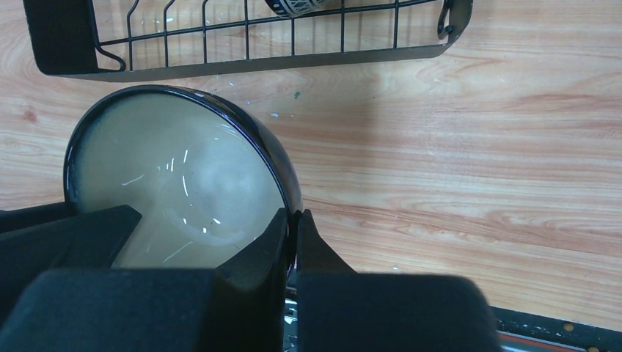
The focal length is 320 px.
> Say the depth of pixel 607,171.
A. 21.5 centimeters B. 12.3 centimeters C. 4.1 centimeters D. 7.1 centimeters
A
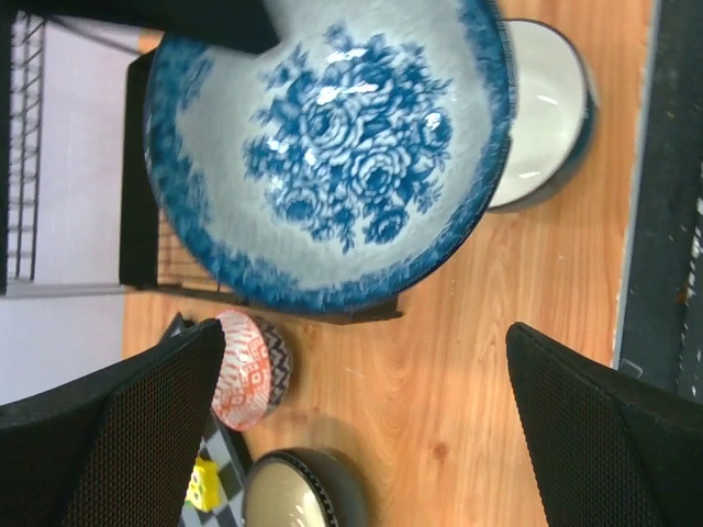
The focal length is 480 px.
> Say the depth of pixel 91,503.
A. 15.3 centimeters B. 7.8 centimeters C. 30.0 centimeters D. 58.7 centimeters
B
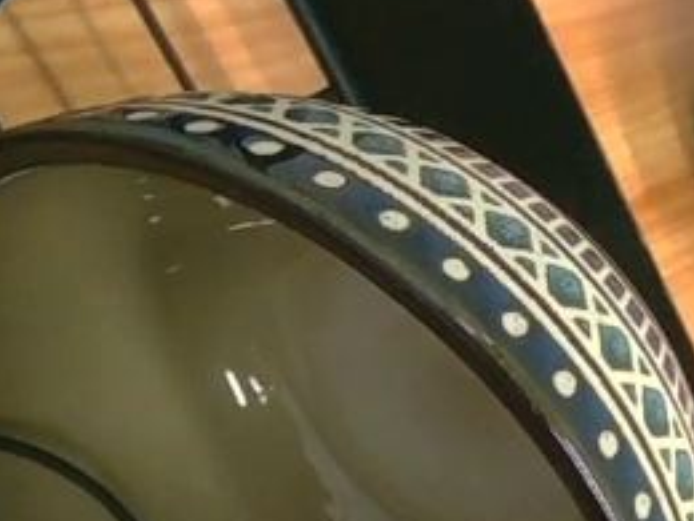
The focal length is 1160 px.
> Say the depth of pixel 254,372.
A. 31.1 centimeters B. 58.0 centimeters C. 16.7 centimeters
C
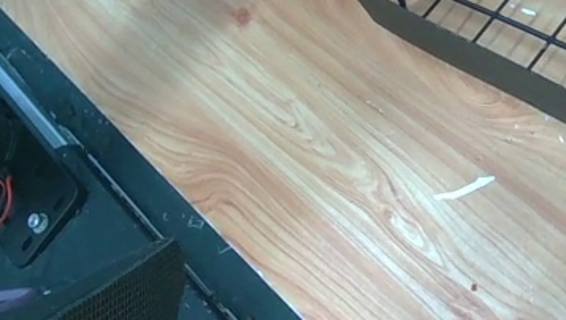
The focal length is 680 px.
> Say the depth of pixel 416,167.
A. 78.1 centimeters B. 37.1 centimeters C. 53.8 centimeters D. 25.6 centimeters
B
